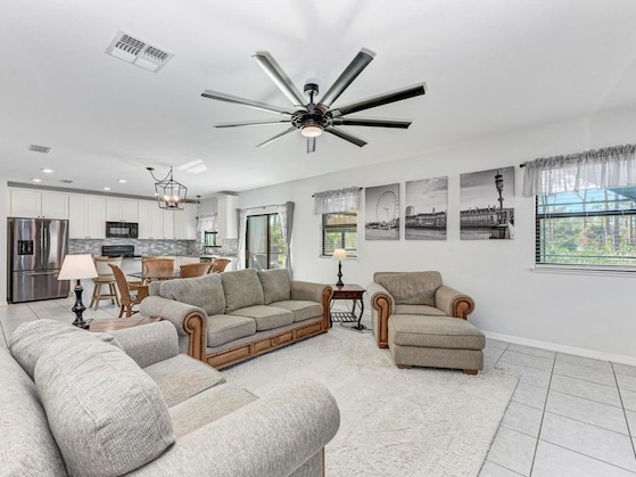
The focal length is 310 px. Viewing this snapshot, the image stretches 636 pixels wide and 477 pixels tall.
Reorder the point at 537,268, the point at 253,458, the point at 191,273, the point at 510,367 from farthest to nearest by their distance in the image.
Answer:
the point at 191,273 → the point at 537,268 → the point at 510,367 → the point at 253,458

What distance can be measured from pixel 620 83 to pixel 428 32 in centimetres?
201

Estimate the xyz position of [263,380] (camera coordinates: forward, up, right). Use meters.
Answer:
(2.72, -1.28, -0.50)

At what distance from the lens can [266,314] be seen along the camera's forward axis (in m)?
3.31

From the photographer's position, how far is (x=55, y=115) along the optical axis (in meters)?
3.08

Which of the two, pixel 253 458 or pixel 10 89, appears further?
pixel 10 89

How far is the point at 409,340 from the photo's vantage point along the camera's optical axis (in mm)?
2972

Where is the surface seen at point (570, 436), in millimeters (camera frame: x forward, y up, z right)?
(2085, -1292, 1639)

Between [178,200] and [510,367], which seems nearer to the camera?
[510,367]

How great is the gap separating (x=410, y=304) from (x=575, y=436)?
1999mm

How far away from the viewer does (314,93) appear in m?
2.49

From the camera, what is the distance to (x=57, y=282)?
6.29 m

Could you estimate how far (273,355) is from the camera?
330 cm

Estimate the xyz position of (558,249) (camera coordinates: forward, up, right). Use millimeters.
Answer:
(3694, -132, 2757)

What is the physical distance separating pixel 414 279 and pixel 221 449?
3519mm

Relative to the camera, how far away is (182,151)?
438 centimetres

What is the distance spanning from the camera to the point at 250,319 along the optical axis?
3.14 meters

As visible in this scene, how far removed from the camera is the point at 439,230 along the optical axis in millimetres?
4497

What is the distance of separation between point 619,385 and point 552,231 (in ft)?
5.38

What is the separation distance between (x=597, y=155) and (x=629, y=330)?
1826 mm

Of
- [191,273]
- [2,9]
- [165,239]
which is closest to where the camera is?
[2,9]

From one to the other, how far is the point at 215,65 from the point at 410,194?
3381mm

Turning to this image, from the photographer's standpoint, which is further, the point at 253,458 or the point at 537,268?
the point at 537,268
